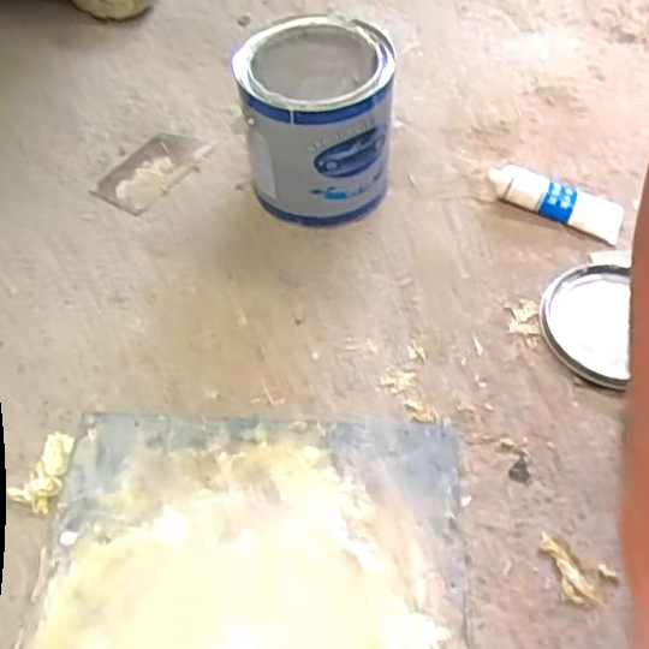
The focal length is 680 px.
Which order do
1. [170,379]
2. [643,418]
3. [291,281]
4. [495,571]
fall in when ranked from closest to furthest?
1. [643,418]
2. [495,571]
3. [170,379]
4. [291,281]

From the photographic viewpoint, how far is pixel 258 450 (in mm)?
578

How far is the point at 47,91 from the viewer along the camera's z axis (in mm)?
878

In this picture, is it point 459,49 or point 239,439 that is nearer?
point 239,439

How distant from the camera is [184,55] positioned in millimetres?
937

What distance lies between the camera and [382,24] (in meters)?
0.978

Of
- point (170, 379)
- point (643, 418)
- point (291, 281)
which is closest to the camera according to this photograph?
point (643, 418)

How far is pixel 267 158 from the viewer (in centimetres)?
68.1

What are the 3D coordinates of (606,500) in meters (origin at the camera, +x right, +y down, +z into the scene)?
(0.235, 0.147, 0.567)

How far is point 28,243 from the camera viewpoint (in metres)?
0.724

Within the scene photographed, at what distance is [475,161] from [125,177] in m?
0.406

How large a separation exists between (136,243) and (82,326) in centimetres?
11.4

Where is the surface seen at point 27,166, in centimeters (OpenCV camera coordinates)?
(-34.5, -18.3, 79.0)

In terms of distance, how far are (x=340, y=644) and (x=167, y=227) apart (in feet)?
1.502

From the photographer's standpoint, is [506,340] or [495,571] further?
[506,340]

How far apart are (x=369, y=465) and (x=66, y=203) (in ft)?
1.502

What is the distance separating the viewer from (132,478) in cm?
56.3

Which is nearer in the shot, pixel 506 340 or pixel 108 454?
pixel 108 454

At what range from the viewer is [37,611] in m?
0.505

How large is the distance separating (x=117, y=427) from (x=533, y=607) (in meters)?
0.368

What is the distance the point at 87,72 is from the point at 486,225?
56.0 cm

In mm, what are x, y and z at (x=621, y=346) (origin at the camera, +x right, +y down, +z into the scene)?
(277, 21, 634)

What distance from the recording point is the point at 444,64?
917 millimetres
